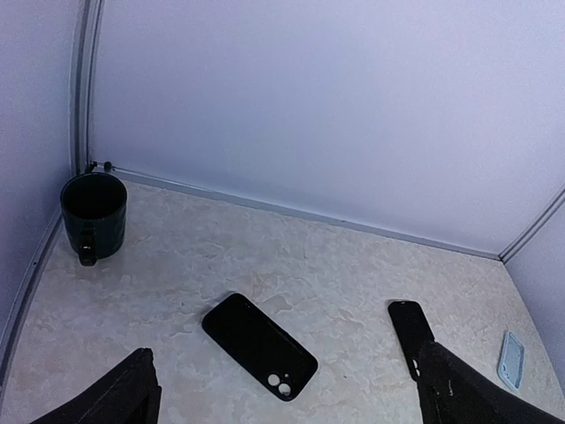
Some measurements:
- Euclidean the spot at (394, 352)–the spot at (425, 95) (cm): 43.1
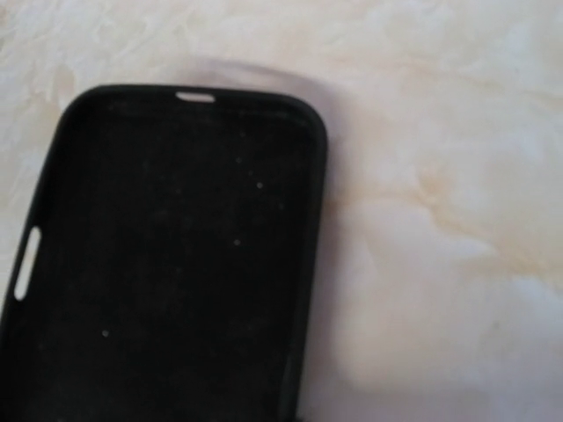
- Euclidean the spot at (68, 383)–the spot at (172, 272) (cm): 4.5
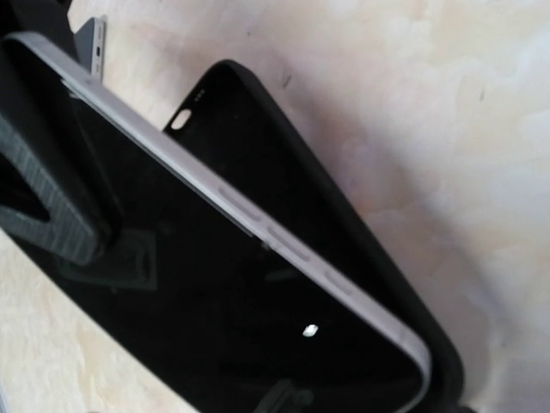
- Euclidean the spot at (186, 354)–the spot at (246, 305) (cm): 3.0
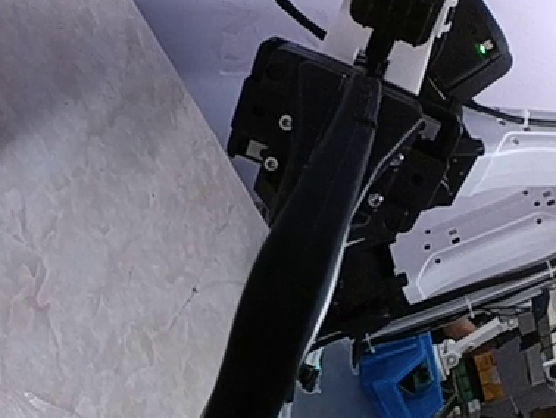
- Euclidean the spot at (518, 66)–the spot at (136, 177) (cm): 51.4
